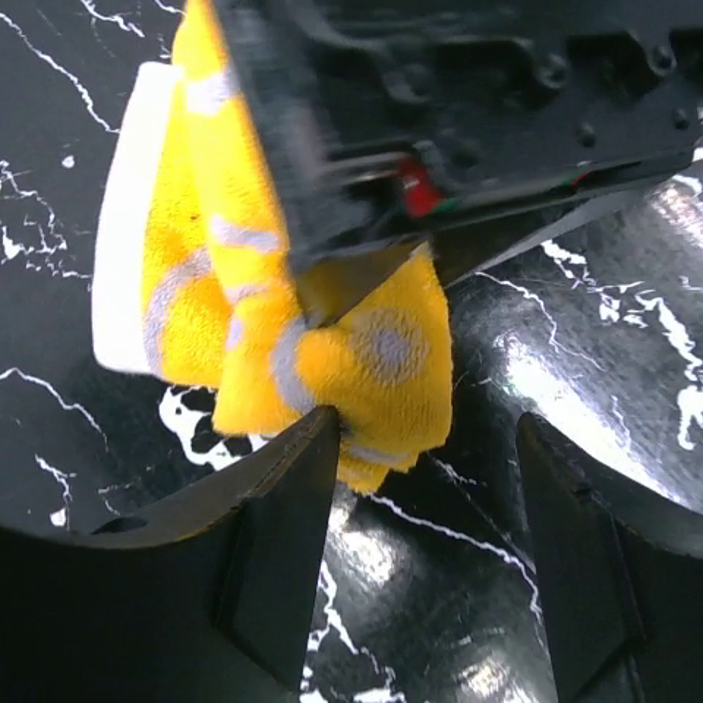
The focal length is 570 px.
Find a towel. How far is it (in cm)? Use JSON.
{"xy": [194, 300], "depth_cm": 17.5}
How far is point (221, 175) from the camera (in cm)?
14.9
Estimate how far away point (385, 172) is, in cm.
7.4
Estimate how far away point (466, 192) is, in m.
0.07
